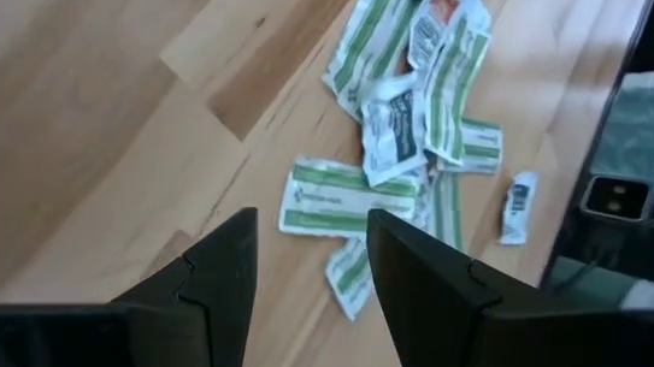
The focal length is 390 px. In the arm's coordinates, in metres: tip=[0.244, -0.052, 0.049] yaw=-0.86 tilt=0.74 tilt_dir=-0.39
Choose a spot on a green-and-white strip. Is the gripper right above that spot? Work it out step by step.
Green-and-white strip: pixel (329, 197)
Where the gripper would land: (220, 207)
Offset right in the image: about 0.056 m
Offset up in the image: about -0.001 m
Image right, in the arm's axes = (cos(yaw), sin(yaw)) = (cos(-0.86), sin(-0.86)) = (0.652, -0.758)
Image up, in the arm's axes = (-sin(yaw), cos(yaw)) = (0.758, 0.652)
Move = offset right * image right + offset up * image up = 0.056 * (0.652, -0.758) + (-0.001) * (0.758, 0.652) = (0.036, -0.043) m
Goal = tip + move = (0.244, -0.052) + (0.036, -0.043) = (0.280, -0.095) m
Distance to move = sqrt(0.036^2 + (-0.043)^2) = 0.056 m
Lined up (within 0.02 m)? 0.056 >= 0.02, so no
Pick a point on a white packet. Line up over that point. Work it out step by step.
White packet: pixel (519, 200)
Where the gripper would land: (220, 207)
Offset right in the image: about 0.261 m
Offset up in the image: about -0.019 m
Image right, in the arm's axes = (cos(yaw), sin(yaw)) = (cos(-0.86), sin(-0.86)) = (0.652, -0.758)
Image up, in the arm's axes = (-sin(yaw), cos(yaw)) = (0.758, 0.652)
Move = offset right * image right + offset up * image up = 0.261 * (0.652, -0.758) + (-0.019) * (0.758, 0.652) = (0.156, -0.210) m
Goal = tip + move = (0.244, -0.052) + (0.156, -0.210) = (0.400, -0.262) m
Distance to move = sqrt(0.156^2 + (-0.210)^2) = 0.262 m
Lined up already (within 0.02 m)? 0.262 >= 0.02, so no
